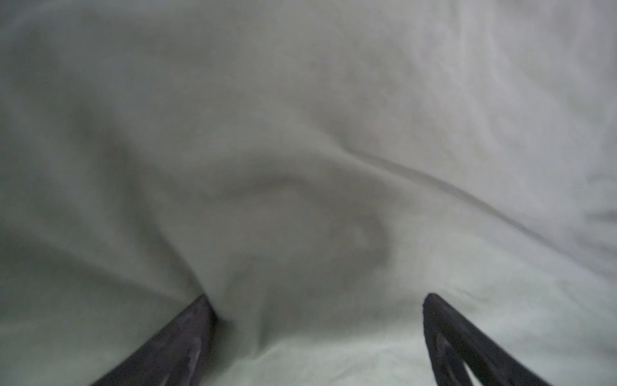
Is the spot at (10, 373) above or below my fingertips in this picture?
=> Below
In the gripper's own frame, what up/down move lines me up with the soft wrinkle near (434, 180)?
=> Up: 3.6 cm
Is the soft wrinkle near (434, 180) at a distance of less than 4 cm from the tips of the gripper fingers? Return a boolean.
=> False
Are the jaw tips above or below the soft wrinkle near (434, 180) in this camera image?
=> Below
